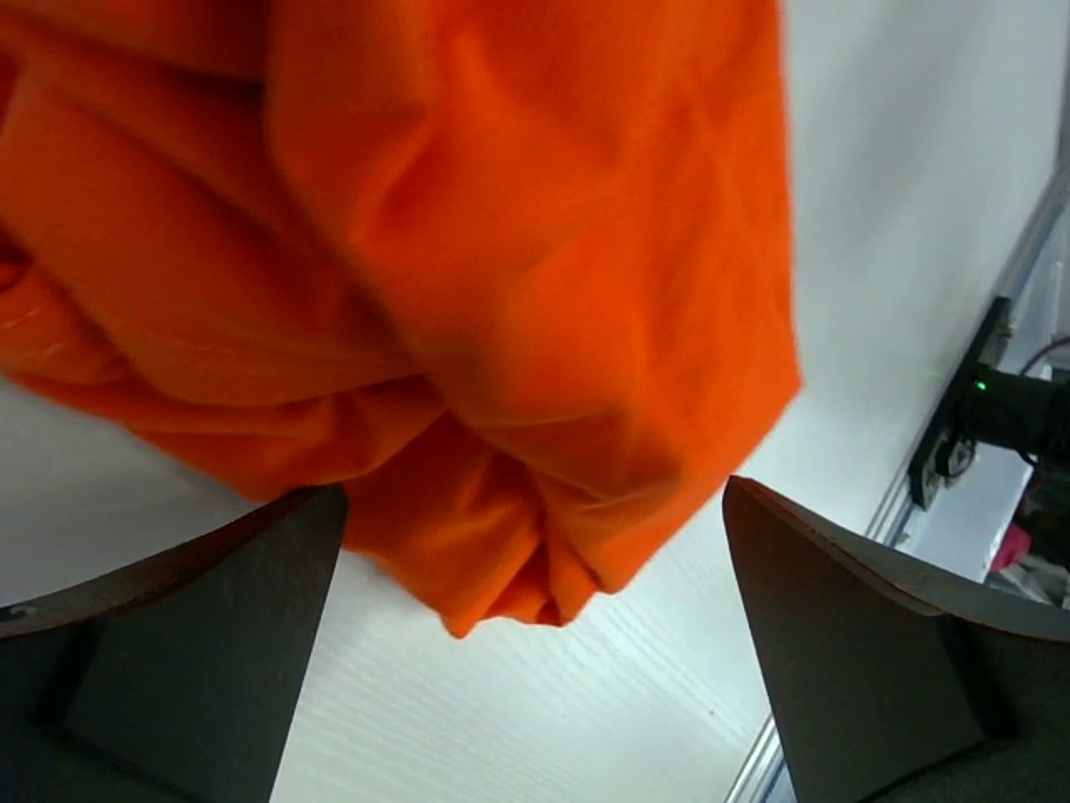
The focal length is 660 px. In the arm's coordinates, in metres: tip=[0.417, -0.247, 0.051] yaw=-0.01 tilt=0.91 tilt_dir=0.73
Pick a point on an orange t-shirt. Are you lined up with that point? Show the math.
Orange t-shirt: pixel (443, 258)
Where the gripper would land if lowered vertically: (531, 487)
Gap right in the picture ~ -0.042 m
Gap up in the picture ~ 0.056 m
Picture right, in the arm's axes = (cos(yaw), sin(yaw)) = (cos(-0.01), sin(-0.01)) = (1.000, -0.010)
Picture up, in the arm's axes = (-sin(yaw), cos(yaw)) = (0.010, 1.000)
Move = gap right * picture right + gap up * picture up = -0.042 * (1.000, -0.010) + 0.056 * (0.010, 1.000) = (-0.041, 0.056) m
Goal = tip + move = (0.417, -0.247) + (-0.041, 0.056) = (0.376, -0.191) m
Distance to move = sqrt((-0.041)**2 + 0.056**2) = 0.069 m
Lined up (within 0.02 m)? 0.069 >= 0.02, so no
